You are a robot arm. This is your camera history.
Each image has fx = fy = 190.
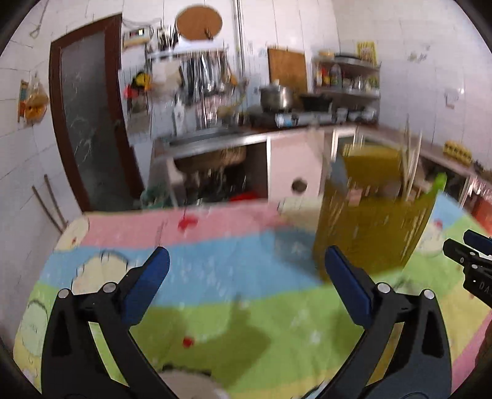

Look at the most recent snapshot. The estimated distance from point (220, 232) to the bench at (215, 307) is 14 centimeters.
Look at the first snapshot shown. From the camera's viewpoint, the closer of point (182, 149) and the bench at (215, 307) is the bench at (215, 307).
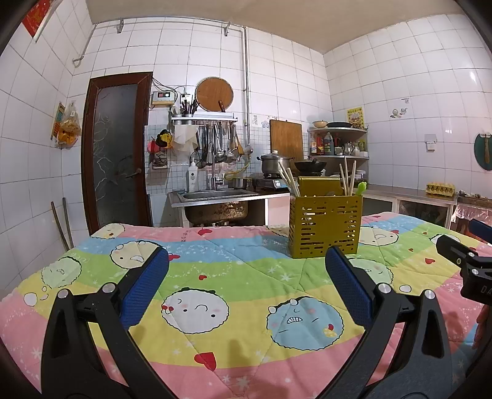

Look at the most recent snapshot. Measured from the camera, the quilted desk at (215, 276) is 31 centimeters away.
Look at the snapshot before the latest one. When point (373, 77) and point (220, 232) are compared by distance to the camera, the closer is point (220, 232).
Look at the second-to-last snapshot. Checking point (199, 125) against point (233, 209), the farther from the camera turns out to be point (199, 125).
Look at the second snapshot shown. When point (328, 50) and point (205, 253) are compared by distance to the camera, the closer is point (205, 253).
